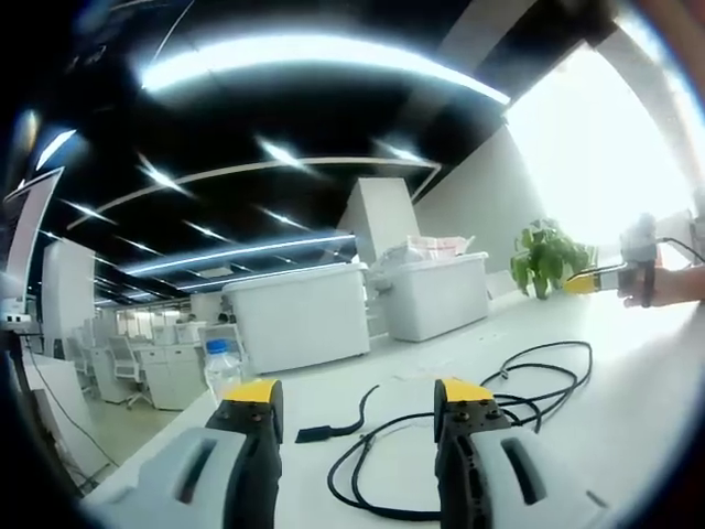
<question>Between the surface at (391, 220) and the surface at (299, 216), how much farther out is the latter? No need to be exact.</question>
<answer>3 ft.</answer>
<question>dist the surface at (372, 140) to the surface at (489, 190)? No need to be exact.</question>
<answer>5 ft.</answer>
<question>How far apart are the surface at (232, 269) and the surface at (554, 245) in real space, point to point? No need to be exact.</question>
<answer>20 ft.</answer>
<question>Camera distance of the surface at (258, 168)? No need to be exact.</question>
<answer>8 ft.</answer>
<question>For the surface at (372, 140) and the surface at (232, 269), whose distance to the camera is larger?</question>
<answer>The surface at (232, 269).</answer>
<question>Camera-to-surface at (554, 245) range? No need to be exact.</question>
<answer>2 ft.</answer>
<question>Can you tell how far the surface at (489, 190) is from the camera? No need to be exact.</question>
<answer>9 ft.</answer>
